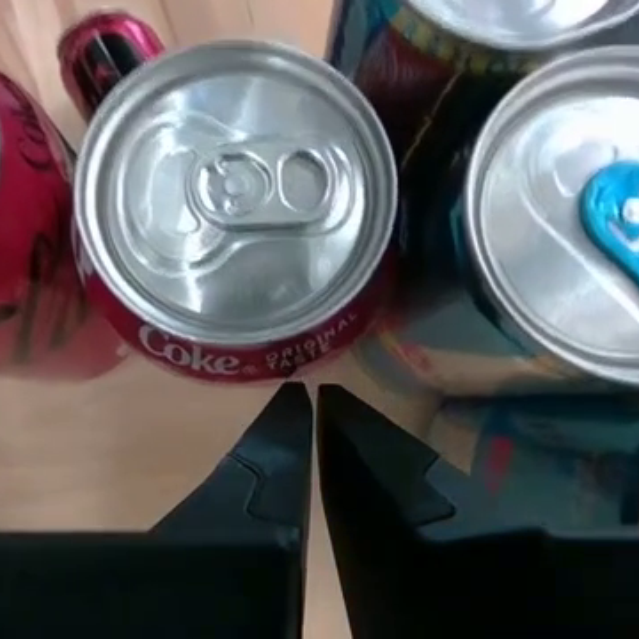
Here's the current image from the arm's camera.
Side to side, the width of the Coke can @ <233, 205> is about 5.3 centimeters.
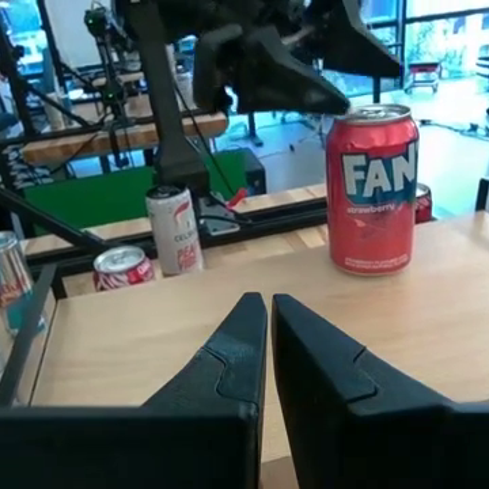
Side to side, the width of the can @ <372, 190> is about 6.2 centimeters.
